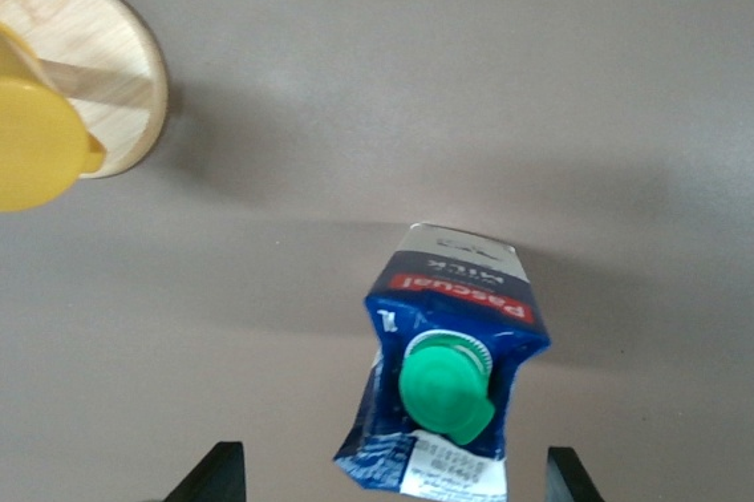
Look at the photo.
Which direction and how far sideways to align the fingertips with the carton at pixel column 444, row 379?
I'd say 15 millimetres right.
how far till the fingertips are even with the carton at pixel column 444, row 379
14 millimetres more.
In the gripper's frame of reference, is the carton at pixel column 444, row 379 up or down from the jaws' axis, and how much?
I'd say 28 millimetres up.
